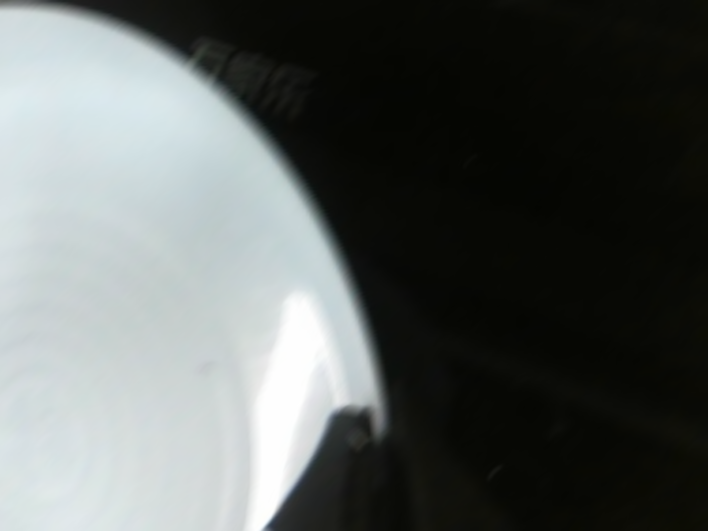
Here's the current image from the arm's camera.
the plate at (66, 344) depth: 14.7 centimeters
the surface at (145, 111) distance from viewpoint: 14.0 centimeters
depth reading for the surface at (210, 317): 14.1 centimeters
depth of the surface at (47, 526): 14.7 centimeters
